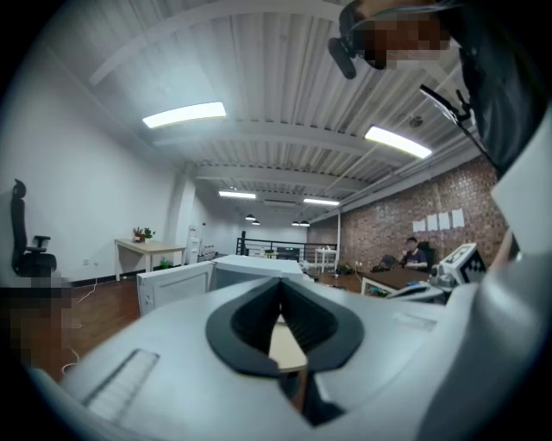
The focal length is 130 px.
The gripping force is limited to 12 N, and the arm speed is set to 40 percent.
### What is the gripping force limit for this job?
The gripping force limit is 12 N.

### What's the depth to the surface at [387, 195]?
285 cm.

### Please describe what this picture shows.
The picture is a wide-angle indoor view of a large room with white and brick walls, furniture, and people, seen from behind a pair of black gripper fingers.

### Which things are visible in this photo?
A black office chair, tables, plants, ceiling lights, a brick wall with papers on it, people, and a gripper with black fingers are visible.

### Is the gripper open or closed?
Closed, with the fingertips meeting.

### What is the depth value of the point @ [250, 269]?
57 cm.

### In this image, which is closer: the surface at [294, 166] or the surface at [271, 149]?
The surface at [271, 149].

